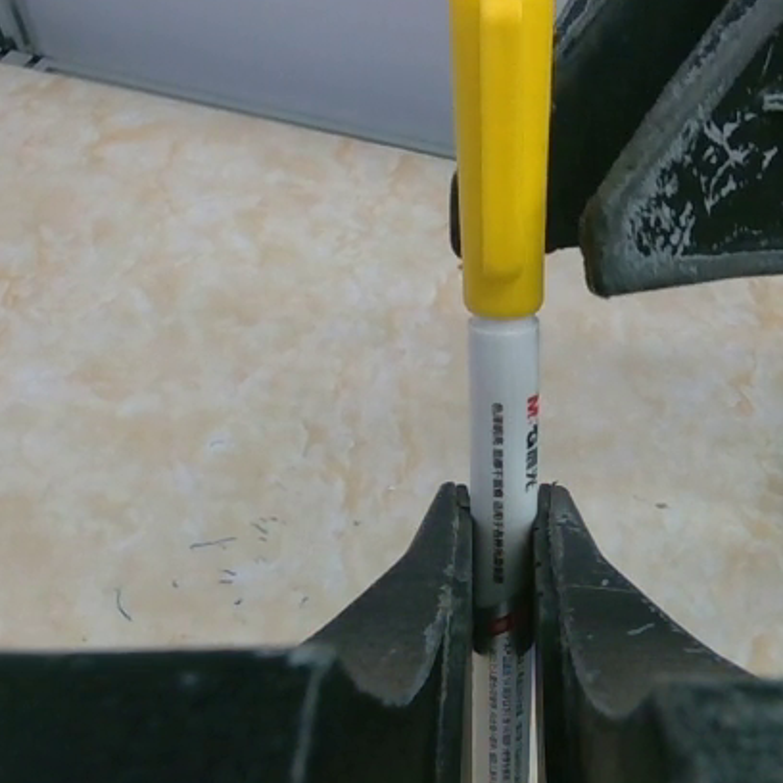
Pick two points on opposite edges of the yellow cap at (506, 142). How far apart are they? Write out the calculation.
Real size ≈ 1.1 cm
Opposite edges: (457, 142), (545, 142)
Size in the image = 545 - 457 = 88 px
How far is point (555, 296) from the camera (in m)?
0.601
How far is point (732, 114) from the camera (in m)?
0.108
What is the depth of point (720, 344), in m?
0.591
